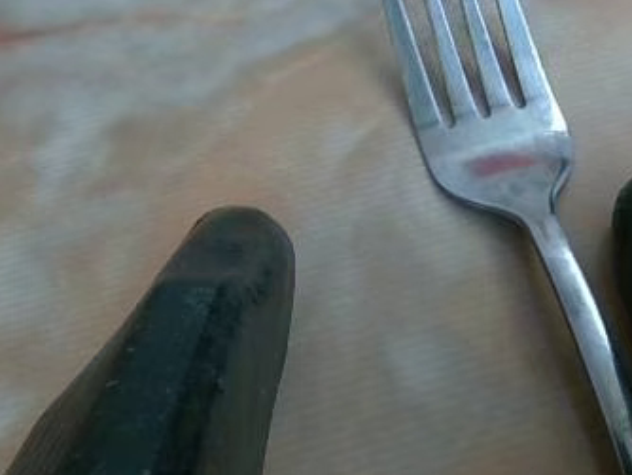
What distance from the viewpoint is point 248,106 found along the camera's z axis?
13.4 centimetres

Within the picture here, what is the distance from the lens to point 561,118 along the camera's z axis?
4.69 inches

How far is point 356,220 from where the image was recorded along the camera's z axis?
0.119 meters

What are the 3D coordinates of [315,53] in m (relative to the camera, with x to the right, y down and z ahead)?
(0.000, -0.033, 0.137)

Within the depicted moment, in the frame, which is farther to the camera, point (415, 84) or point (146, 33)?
point (146, 33)

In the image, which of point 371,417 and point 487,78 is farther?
point 487,78

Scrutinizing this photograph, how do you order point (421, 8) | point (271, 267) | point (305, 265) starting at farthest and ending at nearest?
point (421, 8) > point (305, 265) > point (271, 267)

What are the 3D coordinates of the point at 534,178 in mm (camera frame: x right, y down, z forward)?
(34, -9, 115)

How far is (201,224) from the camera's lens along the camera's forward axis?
0.351 feet

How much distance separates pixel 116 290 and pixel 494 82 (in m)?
0.069

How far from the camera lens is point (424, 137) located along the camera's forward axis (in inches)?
4.83

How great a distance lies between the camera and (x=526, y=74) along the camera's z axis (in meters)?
0.124

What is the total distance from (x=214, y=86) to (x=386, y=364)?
0.201ft

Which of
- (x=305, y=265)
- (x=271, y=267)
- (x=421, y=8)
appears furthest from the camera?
(x=421, y=8)

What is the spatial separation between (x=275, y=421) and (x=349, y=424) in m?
0.010

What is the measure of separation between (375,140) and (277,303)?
37 millimetres

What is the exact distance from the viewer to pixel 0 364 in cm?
11.9

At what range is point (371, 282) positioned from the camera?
11.3 centimetres

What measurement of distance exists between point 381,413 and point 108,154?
0.216 ft

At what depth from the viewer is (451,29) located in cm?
13.4

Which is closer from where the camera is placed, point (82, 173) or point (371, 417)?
point (371, 417)

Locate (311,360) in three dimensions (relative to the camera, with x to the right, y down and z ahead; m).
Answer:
(0.000, 0.017, 0.109)

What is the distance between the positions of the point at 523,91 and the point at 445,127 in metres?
0.015
